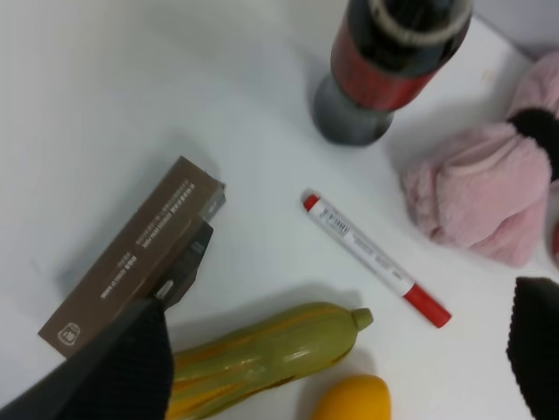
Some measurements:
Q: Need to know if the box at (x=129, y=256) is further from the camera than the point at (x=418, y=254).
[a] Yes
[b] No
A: b
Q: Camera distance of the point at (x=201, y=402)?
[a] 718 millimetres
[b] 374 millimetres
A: b
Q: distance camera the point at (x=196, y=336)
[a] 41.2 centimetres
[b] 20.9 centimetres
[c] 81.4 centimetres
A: a
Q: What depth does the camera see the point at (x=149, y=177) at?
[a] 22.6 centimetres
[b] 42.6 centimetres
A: b
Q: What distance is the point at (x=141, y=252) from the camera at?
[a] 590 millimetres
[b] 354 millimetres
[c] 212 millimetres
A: b
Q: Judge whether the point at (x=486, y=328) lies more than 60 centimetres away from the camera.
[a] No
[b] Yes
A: a
